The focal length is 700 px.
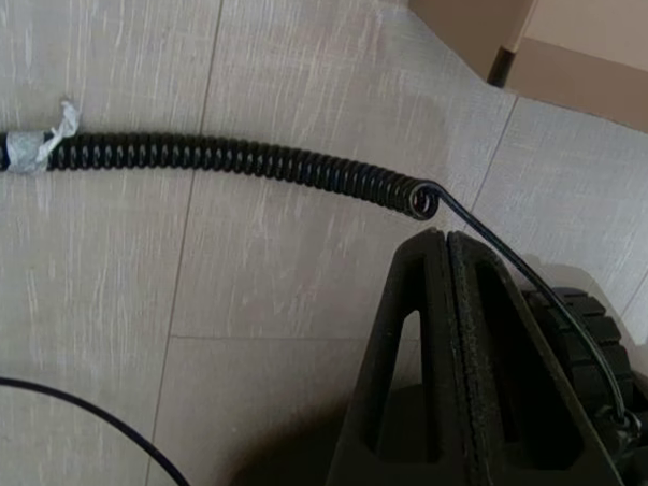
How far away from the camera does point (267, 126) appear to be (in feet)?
1.411

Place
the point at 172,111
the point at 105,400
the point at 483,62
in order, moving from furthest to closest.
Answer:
the point at 105,400
the point at 172,111
the point at 483,62

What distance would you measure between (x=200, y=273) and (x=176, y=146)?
4.10 inches

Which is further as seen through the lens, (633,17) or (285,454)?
(285,454)

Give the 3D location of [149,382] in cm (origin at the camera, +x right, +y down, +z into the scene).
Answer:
(-12.8, 10.2, 52.1)

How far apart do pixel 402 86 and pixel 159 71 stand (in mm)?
142

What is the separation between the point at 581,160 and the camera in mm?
502

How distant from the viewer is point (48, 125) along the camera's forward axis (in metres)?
0.399

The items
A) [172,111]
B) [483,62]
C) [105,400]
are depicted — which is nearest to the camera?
[483,62]

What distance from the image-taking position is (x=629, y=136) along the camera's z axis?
49.9 centimetres

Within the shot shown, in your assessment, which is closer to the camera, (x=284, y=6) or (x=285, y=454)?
(x=284, y=6)

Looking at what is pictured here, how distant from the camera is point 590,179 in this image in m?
0.514

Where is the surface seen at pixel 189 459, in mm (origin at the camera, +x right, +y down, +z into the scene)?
(-110, 176, 572)

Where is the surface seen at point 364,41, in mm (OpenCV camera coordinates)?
(23, -116, 414)

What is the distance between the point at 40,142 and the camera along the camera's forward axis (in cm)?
38.4

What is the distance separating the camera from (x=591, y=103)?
350 millimetres

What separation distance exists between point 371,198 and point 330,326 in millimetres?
169

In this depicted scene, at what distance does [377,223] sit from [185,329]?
0.505 ft

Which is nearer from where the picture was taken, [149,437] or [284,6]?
[284,6]

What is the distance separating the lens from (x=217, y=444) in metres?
0.572

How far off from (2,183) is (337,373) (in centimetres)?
27.7

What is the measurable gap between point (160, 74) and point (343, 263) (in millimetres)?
180

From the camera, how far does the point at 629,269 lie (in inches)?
22.89
